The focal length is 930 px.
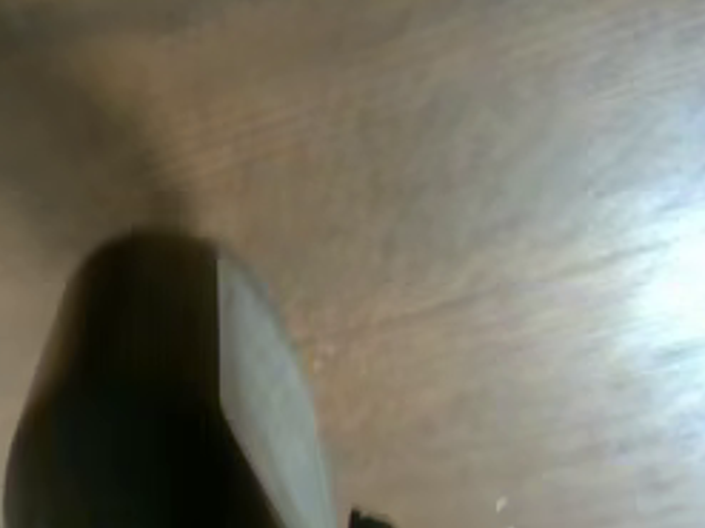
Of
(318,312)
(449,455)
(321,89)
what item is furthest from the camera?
(449,455)

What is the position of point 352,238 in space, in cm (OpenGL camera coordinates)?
(-0.1, 0.5, -18.9)

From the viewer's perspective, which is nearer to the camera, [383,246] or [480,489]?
[383,246]

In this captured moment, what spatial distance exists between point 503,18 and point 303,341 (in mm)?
75

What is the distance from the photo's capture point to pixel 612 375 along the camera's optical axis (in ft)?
0.689

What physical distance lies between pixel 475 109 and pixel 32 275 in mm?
93

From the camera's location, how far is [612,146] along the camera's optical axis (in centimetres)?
18.5

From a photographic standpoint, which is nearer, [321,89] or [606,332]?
[321,89]

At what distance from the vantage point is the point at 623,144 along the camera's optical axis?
0.185 meters

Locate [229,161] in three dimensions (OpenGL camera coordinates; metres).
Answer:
(-0.024, 0.020, -0.178)

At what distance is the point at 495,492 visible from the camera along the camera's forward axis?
224 millimetres

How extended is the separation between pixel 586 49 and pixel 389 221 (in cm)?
4.6

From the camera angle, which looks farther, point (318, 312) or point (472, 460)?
point (472, 460)

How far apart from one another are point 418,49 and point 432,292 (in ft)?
0.166

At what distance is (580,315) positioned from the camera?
0.202 metres

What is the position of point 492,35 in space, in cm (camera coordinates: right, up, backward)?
(2.3, 4.0, -17.2)

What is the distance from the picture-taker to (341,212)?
186mm

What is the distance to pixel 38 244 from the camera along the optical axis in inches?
7.18

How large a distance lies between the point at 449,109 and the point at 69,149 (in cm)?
7.1

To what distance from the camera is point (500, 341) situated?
0.669 feet

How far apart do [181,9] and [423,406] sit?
0.100 m

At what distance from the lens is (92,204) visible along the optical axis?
0.179 meters

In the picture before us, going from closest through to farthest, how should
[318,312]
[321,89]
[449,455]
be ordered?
[321,89], [318,312], [449,455]
